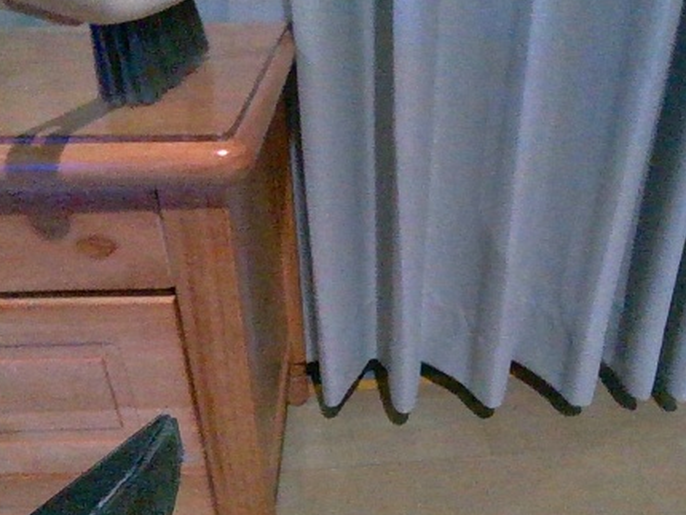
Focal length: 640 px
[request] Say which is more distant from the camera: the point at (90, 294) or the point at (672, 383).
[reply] point at (672, 383)
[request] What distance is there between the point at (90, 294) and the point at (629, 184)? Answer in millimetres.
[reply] 601
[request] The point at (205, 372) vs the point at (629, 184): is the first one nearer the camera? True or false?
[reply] true
